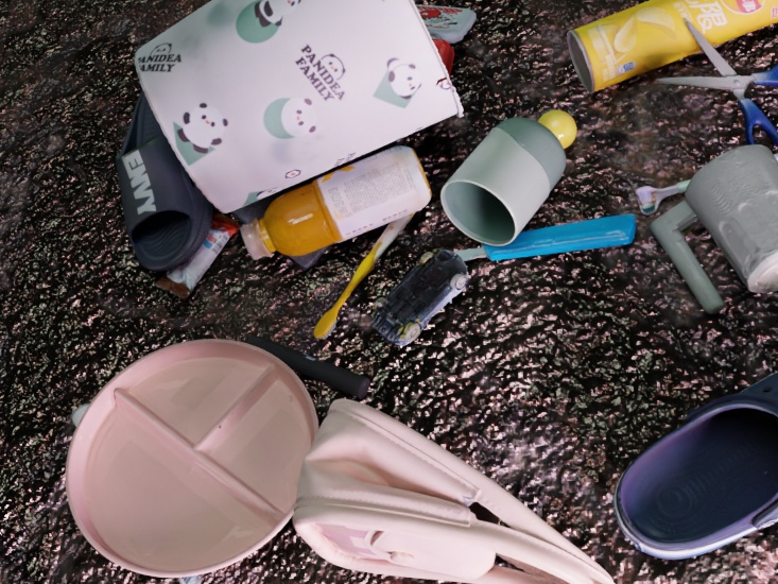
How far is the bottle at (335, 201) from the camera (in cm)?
96.3
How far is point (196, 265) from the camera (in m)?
1.009
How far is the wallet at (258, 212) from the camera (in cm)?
102.5
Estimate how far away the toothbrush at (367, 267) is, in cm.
96.4
